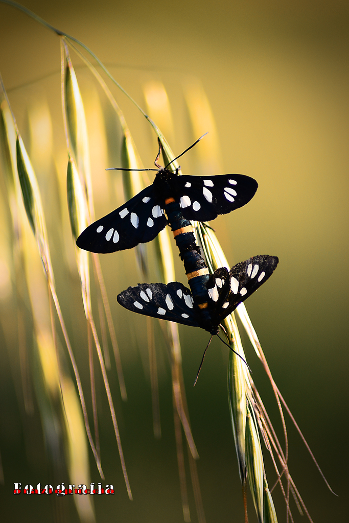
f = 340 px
The black moth with white spots @ (153, 208), length end to end?
Options: 0.034m | 0.120m | 0.064m

0.034m

